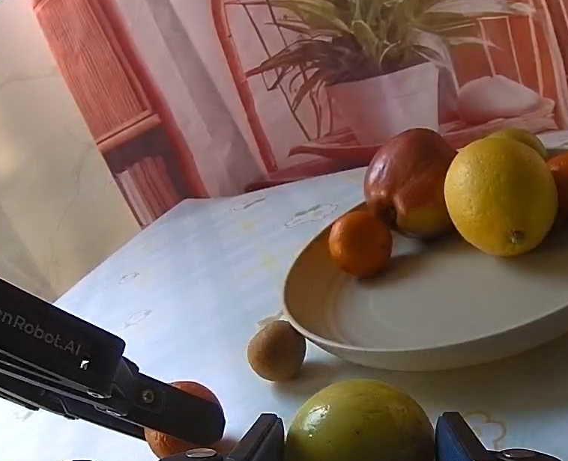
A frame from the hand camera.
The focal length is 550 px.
Operator: How far apart are the spot at pixel (252, 419) and the spot at pixel (183, 344) in real space, point to point? Answer in a sentence.
Robot: They're about 11.7 centimetres apart.
Operator: Depth reading at the spot at pixel (539, 61)? Tell me briefly.
Robot: Estimated at 50.5 centimetres.
Operator: I'd like the distance from the camera to the spot at pixel (291, 225). Tell me briefly.
Robot: Around 46.5 centimetres.
Operator: For this photo, is the spot at pixel (183, 344) or the spot at pixel (297, 82) closer to the camera? Answer in a sentence.
Robot: The spot at pixel (183, 344) is closer to the camera.
